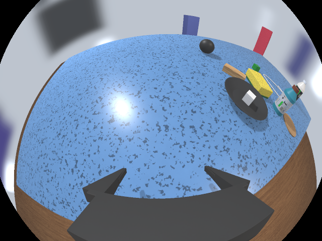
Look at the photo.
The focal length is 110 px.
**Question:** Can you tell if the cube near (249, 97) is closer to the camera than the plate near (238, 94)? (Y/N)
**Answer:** Y

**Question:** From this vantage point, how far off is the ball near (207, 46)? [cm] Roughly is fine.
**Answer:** I'd estimate 32 centimeters.

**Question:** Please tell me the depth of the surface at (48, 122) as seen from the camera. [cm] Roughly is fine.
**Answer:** About 19 centimeters from the camera.

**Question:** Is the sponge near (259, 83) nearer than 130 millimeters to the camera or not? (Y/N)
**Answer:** N

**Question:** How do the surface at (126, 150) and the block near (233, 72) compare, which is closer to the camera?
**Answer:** Closer: the surface at (126, 150)

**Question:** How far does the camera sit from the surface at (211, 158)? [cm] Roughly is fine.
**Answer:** 16 centimeters or so.

